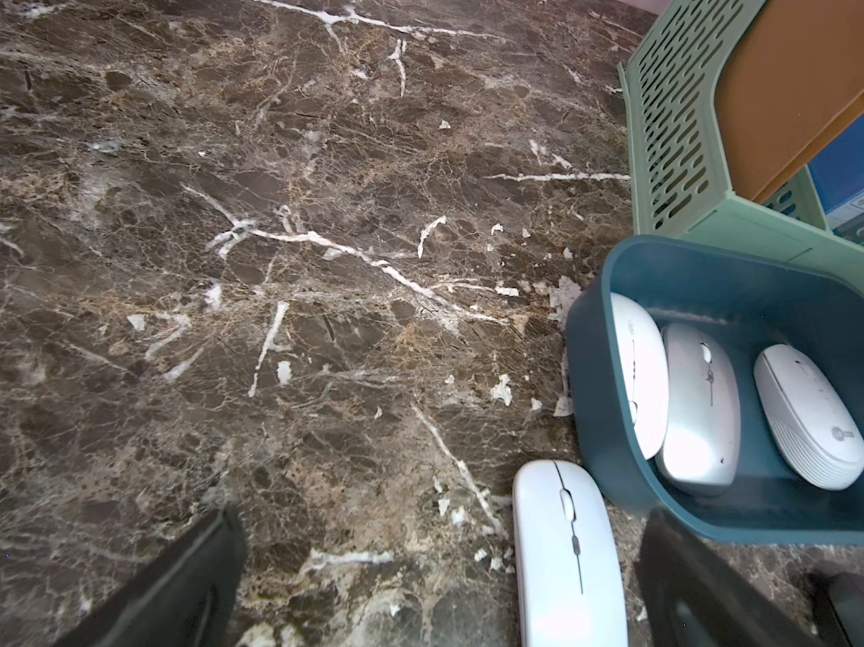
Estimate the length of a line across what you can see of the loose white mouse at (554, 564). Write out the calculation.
Real size ~ 5.5 cm
Edge pixels: (517, 567), (618, 560)
Apparent size = sqrt((618 - 517)**2 + (567 - 560)**2) = 101 px
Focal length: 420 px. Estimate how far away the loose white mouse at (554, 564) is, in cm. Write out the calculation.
Depth = focal length * real size / apparent size = 420 * 5.5 / 101 = 22.9 cm
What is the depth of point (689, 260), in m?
0.28
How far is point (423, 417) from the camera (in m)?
0.25
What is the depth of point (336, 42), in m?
0.36
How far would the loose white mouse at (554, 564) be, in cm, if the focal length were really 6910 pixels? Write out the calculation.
Depth = focal length * real size / apparent size = 6910 * 5.5 / 101 = 376.3 cm
